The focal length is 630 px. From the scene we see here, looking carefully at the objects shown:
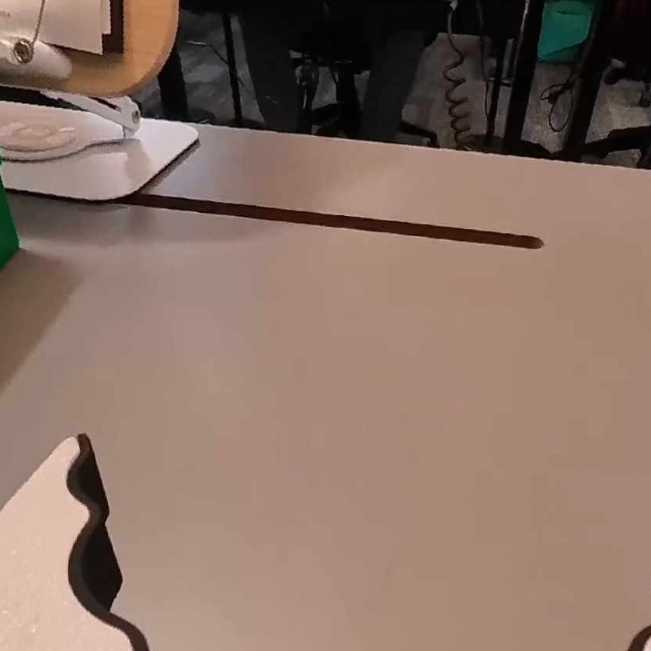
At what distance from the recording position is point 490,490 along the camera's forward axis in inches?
10.48

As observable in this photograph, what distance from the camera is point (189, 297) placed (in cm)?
40.3

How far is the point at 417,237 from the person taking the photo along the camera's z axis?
0.474 m

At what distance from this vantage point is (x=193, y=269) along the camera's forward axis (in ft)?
1.412

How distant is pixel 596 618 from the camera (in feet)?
0.685

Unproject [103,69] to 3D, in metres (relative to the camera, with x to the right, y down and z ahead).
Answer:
(-0.126, -0.139, 0.430)

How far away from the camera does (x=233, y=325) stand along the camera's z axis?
377mm

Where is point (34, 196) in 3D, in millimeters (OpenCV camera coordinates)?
(-209, -83, 521)

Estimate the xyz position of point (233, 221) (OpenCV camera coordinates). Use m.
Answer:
(-0.062, -0.065, 0.488)

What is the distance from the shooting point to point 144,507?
26.2 cm

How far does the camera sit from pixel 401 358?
35.0 centimetres

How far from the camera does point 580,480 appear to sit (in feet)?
0.883
